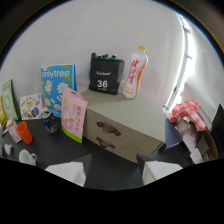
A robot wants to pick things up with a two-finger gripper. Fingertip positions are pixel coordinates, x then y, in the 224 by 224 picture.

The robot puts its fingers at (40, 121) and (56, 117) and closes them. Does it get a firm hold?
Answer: Yes

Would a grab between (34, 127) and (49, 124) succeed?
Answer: No

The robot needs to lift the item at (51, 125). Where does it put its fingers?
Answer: [[40, 122], [55, 115]]

